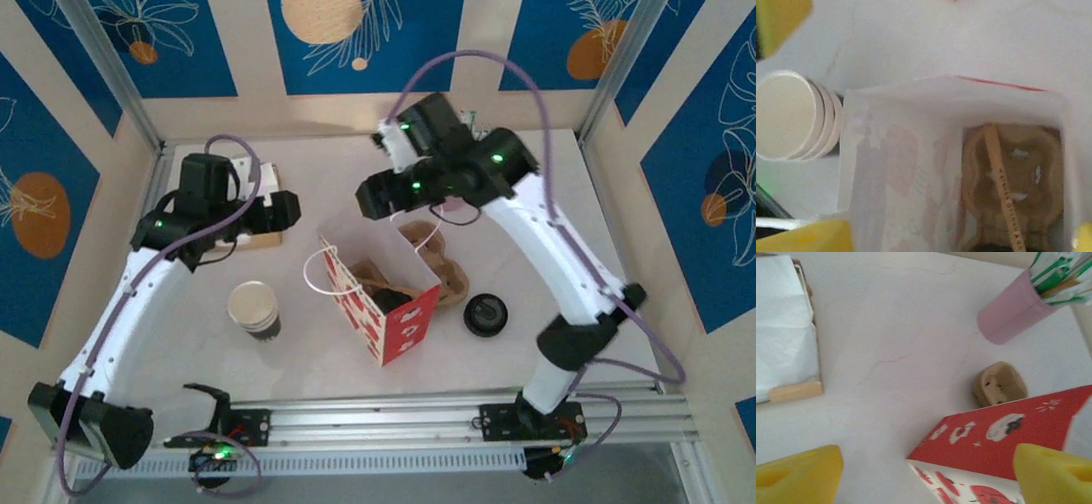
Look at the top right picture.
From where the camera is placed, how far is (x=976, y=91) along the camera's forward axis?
7.88 inches

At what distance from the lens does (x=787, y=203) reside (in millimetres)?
524

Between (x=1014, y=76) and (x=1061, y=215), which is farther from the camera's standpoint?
(x=1014, y=76)

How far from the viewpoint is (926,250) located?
1.019ft

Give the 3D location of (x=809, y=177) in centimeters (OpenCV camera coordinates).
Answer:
(-15.4, 6.9, 51.5)

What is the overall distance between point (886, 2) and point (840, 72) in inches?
4.58

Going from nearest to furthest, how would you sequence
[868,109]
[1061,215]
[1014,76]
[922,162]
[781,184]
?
[868,109] → [922,162] → [1061,215] → [1014,76] → [781,184]

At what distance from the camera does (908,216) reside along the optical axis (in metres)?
0.272

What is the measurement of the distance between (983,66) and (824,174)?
0.255 m

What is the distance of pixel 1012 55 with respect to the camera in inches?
16.91

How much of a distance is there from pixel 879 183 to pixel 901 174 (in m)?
0.031

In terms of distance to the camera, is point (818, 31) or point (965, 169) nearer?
point (965, 169)

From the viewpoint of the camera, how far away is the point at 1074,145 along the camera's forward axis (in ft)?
1.286

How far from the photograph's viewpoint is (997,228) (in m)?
0.376

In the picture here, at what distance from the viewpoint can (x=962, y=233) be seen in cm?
38.6

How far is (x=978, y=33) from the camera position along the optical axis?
1.473 ft

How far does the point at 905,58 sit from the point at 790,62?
0.184 meters

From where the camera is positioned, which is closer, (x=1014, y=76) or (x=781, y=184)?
(x=1014, y=76)

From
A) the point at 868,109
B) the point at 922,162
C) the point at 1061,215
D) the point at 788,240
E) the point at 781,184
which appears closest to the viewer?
the point at 788,240

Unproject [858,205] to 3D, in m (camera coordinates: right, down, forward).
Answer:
(-0.035, 0.044, 0.208)

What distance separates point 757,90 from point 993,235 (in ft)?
0.915

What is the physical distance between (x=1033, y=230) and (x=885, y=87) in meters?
0.247

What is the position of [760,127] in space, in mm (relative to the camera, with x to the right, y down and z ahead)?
(-158, 1, 370)
